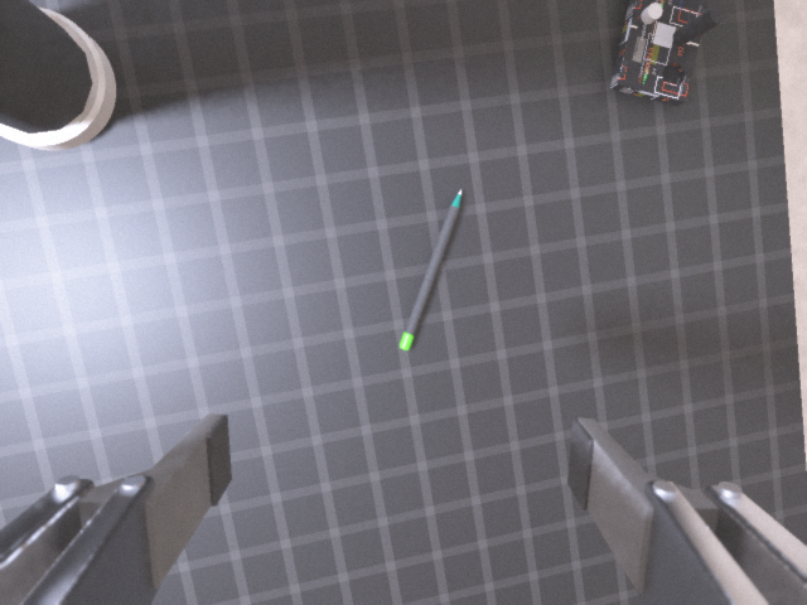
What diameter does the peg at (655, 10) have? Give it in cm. 1.2
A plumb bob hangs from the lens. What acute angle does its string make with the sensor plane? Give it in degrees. 81
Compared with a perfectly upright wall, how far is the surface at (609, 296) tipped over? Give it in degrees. 90
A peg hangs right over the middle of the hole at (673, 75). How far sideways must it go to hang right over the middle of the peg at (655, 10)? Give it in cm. 4.9
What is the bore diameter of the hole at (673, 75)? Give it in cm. 1.9
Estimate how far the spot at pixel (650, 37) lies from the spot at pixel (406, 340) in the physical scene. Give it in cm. 30.5
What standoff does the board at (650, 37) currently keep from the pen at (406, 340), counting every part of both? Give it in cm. 14.8
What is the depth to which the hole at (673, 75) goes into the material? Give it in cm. 0.6
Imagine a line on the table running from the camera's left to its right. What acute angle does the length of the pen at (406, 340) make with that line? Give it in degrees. 70
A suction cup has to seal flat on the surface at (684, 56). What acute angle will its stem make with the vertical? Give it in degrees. 0
